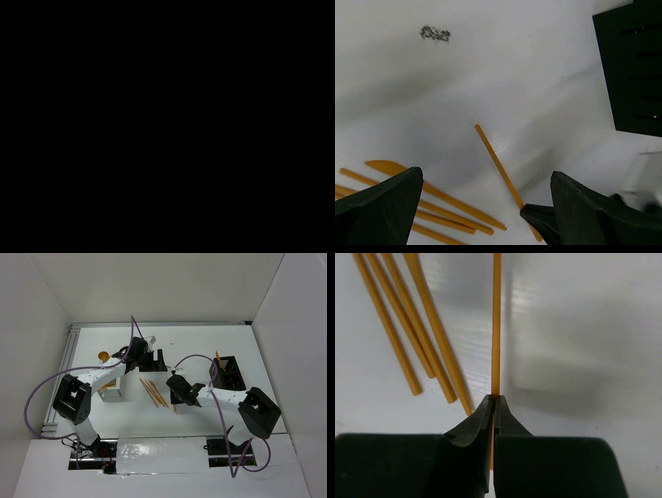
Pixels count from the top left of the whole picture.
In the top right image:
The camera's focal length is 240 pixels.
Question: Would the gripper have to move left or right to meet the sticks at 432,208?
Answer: Left.

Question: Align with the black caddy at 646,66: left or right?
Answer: Right.

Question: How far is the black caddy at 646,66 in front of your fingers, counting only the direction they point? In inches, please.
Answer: 7.7 in.

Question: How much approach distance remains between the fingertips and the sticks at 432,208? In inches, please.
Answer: 1.2 in.

